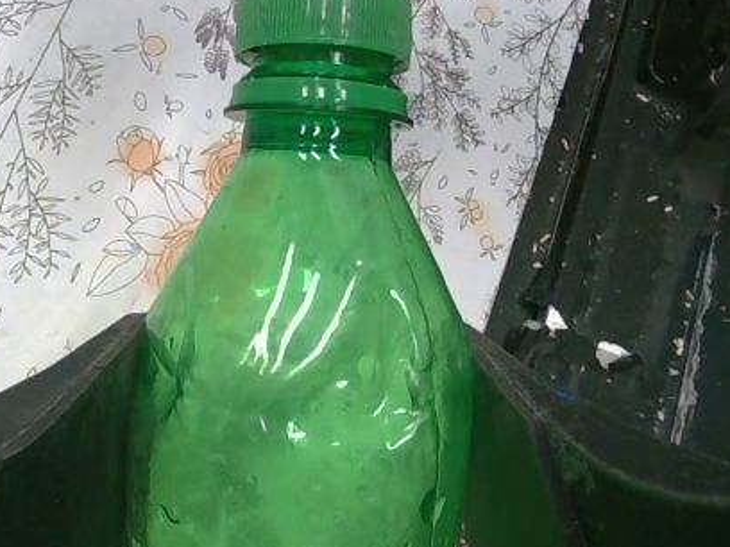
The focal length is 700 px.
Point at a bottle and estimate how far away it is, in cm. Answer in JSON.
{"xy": [303, 388], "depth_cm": 9.8}
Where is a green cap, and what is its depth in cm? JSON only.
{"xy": [310, 4], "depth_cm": 10.6}
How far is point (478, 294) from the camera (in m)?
0.280
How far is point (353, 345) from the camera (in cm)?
10.0
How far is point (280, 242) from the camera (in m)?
0.105
